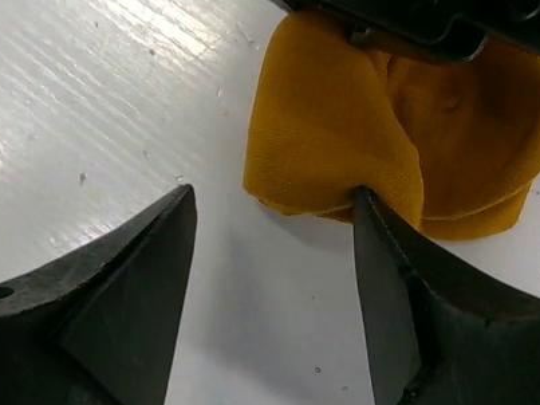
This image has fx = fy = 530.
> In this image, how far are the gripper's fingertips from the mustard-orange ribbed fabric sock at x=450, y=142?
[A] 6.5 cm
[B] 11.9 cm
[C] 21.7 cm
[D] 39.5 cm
[A] 6.5 cm
